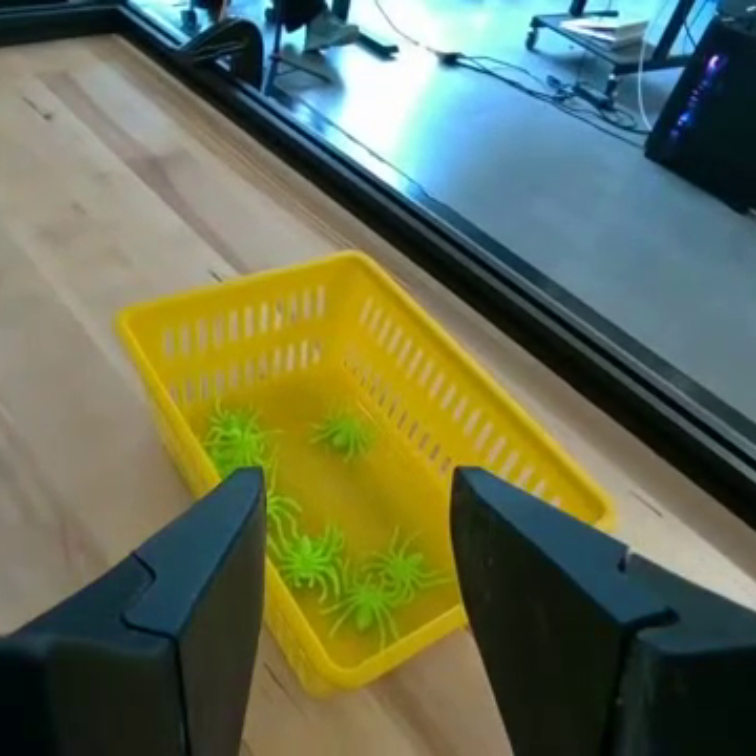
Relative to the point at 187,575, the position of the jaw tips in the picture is higher.
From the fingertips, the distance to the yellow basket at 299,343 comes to 8 inches.
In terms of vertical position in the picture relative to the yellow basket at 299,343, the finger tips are further down.
